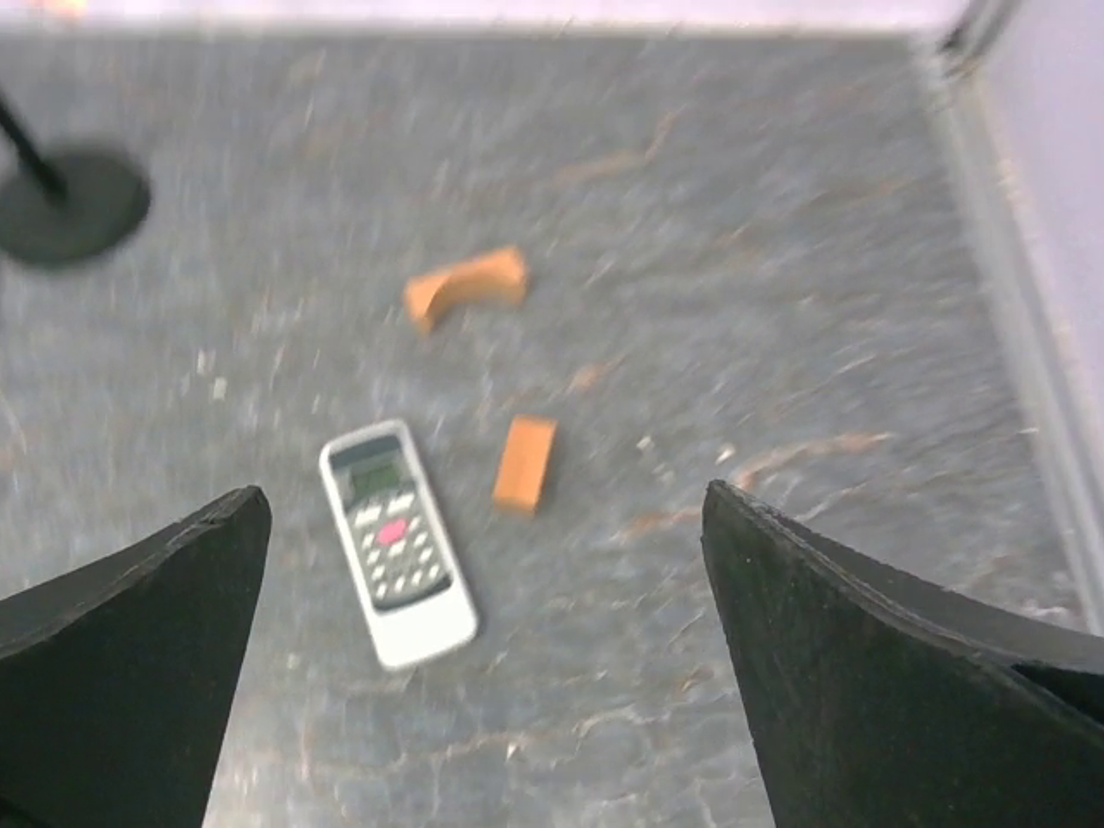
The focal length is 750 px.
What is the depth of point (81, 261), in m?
0.517
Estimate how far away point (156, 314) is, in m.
0.501
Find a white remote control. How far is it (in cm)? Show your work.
Location: (414, 595)
Edges: (362, 428), (432, 655)
Size in pixels = sqrt((432 - 362)^2 + (655 - 428)^2) = 238 px
Physical size: about 13.8 cm
Distance = focal length * physical size / size in pixels = 750 * 13.8 / 238 = 43.5 cm
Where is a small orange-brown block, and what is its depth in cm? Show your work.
Location: (532, 432)
Edges: (513, 507), (535, 418)
Size in pixels = sqrt((535 - 513)^2 + (507 - 418)^2) = 92 px
Physical size: about 5.3 cm
Distance = focal length * physical size / size in pixels = 750 * 5.3 / 92 = 43.2 cm
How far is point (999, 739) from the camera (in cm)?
6.3
